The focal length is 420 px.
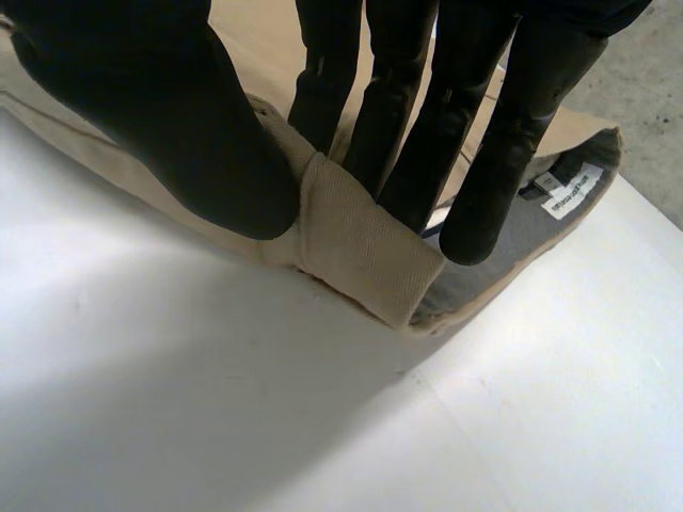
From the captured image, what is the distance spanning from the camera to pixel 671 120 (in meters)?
0.52

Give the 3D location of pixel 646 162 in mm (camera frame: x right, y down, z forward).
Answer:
(401, -117, 541)

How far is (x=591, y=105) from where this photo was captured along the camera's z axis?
573mm

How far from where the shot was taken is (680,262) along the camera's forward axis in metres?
0.48

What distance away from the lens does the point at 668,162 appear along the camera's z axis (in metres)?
0.53

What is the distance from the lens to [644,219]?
1.669ft

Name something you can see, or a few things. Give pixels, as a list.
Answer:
- small white label [573, 191]

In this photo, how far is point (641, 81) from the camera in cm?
52.9

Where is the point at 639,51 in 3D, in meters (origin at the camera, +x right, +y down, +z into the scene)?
(0.381, -0.253, 0.525)

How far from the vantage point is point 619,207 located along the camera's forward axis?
50.3cm

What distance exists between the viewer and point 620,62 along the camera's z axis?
1.777 feet

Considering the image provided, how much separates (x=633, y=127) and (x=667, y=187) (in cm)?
8.8
